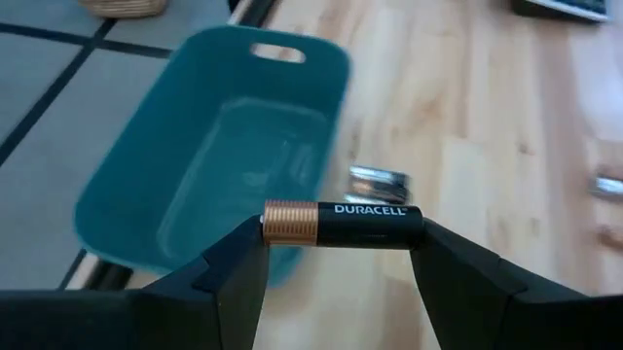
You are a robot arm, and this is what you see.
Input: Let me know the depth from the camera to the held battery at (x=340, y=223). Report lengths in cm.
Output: 9.2
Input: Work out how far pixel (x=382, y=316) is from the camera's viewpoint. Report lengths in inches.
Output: 9.0
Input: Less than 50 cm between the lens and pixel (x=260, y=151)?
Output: yep
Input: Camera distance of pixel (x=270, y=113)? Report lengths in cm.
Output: 31.8
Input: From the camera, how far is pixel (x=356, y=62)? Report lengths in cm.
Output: 35.6
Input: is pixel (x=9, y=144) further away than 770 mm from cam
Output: yep
